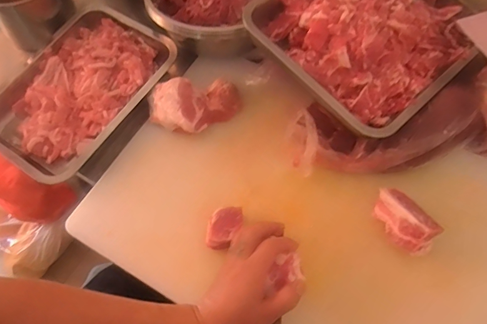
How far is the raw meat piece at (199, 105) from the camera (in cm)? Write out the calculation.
Edges: (149, 103), (240, 108)
Real span ≈ 13.7 cm
Span in the image = √((240 − 149)² + (108 − 103)²) = 91 px
Focal length ≈ 400 px
Depth = focal length × real span / span in the image = 400 × 13.7 / 91 = 60.2 cm
